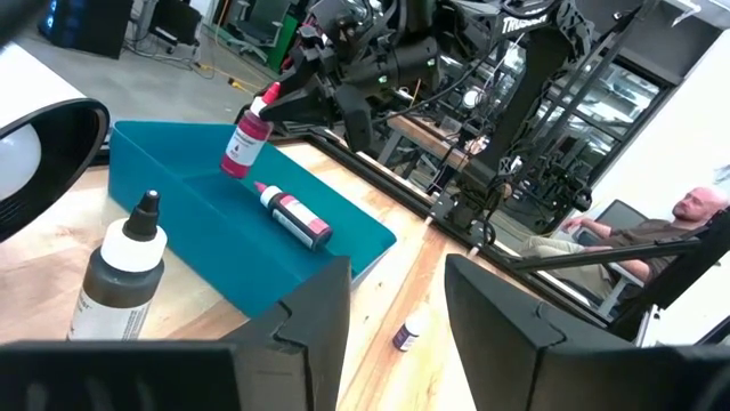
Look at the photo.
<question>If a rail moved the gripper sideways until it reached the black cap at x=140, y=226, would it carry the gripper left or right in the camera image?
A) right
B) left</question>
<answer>B</answer>
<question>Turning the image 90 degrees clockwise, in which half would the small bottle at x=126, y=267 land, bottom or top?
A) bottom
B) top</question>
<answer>B</answer>
